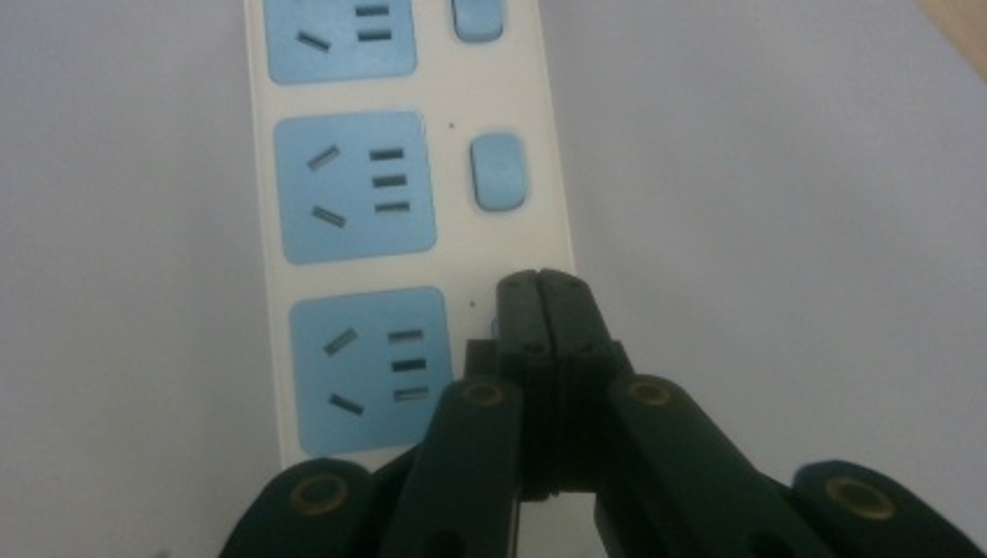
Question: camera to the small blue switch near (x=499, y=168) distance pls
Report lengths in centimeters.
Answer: around 11.8 centimeters

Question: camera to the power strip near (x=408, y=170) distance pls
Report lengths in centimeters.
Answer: around 11.7 centimeters

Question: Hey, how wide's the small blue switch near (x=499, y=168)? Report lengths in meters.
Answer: around 0.012 meters

